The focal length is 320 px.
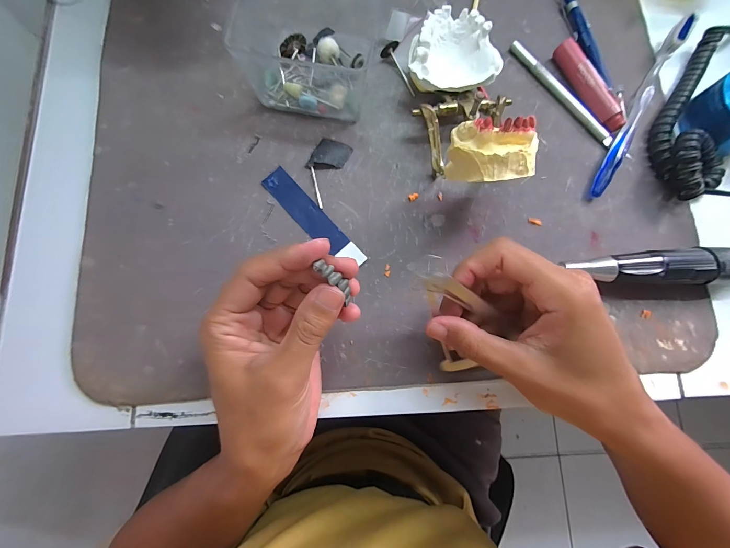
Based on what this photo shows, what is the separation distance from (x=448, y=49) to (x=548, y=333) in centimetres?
23.3

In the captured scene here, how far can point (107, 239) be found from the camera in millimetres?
240

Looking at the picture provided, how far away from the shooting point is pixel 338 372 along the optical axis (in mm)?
232

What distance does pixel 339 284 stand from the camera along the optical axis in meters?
0.164

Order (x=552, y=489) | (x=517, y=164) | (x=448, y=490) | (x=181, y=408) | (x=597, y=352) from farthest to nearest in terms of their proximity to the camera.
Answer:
(x=552, y=489)
(x=448, y=490)
(x=181, y=408)
(x=517, y=164)
(x=597, y=352)

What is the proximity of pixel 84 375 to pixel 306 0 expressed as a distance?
34.9 centimetres

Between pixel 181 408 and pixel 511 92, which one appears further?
pixel 511 92

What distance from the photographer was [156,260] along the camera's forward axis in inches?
9.47

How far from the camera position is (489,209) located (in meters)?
0.257

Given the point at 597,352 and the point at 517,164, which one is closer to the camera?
the point at 597,352

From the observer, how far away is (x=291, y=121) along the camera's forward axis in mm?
265

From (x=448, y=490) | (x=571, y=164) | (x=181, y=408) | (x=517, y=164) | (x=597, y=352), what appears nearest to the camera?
(x=597, y=352)

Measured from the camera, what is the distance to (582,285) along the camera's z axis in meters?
0.161

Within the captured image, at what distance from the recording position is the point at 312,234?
248mm

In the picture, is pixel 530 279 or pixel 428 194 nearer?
pixel 530 279

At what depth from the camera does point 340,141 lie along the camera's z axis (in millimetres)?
263

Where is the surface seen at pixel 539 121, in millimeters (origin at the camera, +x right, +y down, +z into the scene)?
(150, -132, 273)

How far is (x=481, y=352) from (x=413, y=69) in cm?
20.9

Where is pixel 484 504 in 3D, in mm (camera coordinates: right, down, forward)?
(169, 326, 448)

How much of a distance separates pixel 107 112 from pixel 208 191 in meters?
0.110

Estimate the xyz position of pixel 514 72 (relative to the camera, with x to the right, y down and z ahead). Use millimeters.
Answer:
(133, -179, 281)

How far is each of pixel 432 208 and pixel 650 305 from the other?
0.185 meters

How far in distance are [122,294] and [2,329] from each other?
8.9 cm
